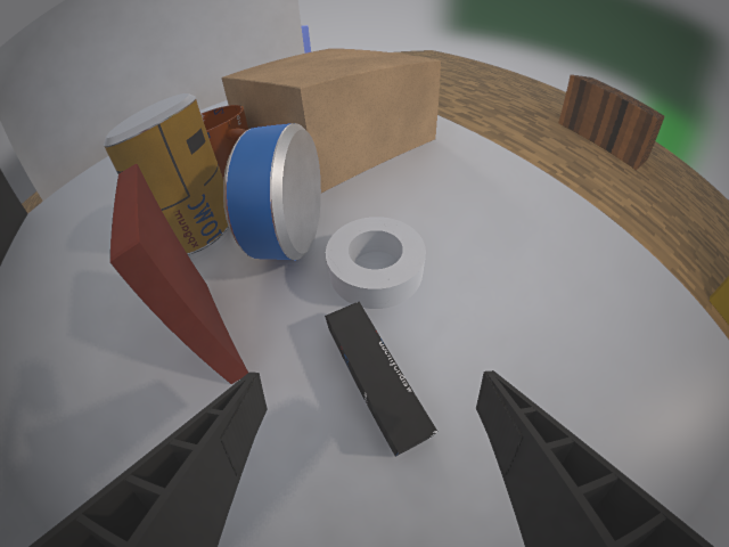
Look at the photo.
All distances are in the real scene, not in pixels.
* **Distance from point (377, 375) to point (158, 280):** 9.6 cm
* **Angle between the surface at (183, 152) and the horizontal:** 90 degrees
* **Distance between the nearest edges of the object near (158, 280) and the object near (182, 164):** 3.6 cm
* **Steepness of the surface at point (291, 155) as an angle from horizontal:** 88 degrees
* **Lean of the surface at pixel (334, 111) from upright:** 0 degrees
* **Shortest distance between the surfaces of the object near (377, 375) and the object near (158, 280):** 5.0 cm
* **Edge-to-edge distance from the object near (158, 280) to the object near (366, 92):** 11.7 cm
